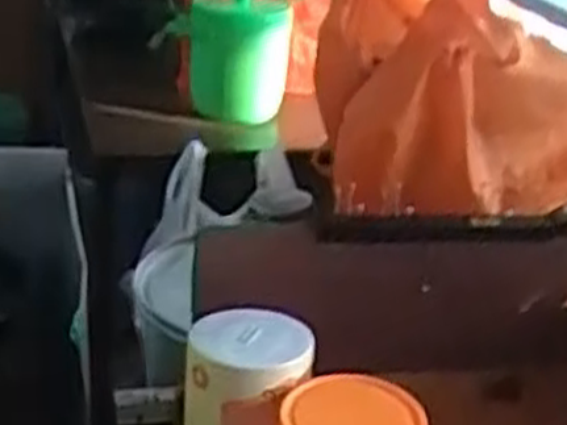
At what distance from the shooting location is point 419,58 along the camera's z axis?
109.4 cm

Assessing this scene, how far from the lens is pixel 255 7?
2.160 m

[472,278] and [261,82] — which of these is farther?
[261,82]

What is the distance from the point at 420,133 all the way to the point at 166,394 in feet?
1.253

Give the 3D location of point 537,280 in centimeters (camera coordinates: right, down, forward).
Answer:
(27.2, 7.3, 110.9)

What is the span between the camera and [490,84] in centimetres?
106.4

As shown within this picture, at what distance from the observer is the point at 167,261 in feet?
4.338

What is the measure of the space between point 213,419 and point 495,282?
1.130 ft

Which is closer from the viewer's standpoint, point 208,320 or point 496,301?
point 208,320

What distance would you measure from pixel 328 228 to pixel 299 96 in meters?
1.340

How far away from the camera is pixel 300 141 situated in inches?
95.27

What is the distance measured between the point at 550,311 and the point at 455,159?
22.2 centimetres

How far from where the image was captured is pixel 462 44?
3.395 feet

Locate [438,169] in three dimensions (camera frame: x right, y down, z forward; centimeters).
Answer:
(15.3, -4.3, 102.8)

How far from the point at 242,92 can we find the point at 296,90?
0.272 metres

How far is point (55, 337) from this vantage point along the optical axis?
3.559 feet

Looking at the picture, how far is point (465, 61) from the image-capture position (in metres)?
1.046

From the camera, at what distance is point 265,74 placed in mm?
1978

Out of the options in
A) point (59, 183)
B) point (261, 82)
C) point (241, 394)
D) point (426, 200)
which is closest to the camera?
point (241, 394)

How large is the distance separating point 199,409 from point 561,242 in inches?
16.60

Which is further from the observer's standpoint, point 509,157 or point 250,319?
point 509,157

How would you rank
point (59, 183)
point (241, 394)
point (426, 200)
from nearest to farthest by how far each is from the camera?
point (241, 394)
point (426, 200)
point (59, 183)

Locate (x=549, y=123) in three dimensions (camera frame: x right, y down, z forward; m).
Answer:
(0.283, -0.096, 1.104)
